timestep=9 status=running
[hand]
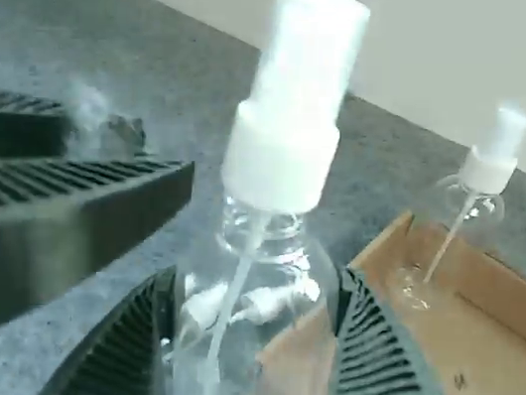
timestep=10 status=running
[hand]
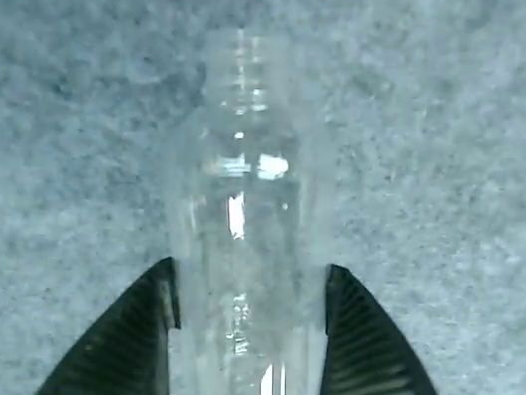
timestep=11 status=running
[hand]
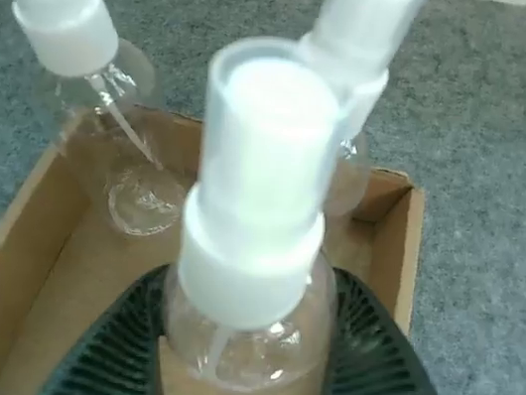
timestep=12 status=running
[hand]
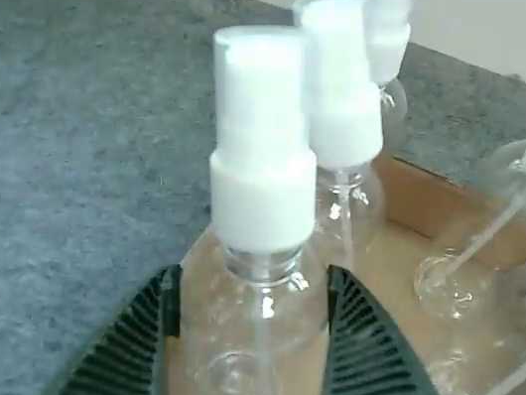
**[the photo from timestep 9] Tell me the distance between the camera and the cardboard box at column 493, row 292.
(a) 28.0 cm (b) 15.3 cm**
(a)

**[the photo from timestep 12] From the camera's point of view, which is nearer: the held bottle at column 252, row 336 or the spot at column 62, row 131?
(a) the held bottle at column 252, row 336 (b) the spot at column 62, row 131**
(a)

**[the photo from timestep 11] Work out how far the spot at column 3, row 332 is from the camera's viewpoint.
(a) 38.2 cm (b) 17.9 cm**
(b)

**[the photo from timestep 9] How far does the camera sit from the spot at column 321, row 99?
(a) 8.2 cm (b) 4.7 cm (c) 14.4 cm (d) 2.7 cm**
(a)

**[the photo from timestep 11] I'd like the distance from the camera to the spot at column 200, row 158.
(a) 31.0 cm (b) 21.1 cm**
(b)

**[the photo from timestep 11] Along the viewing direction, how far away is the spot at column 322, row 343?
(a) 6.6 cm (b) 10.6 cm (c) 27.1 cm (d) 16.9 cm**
(b)

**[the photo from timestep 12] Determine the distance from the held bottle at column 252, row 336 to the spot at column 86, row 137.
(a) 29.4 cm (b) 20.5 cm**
(b)

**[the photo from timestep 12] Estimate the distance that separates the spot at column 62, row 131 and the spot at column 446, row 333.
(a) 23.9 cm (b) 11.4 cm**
(a)

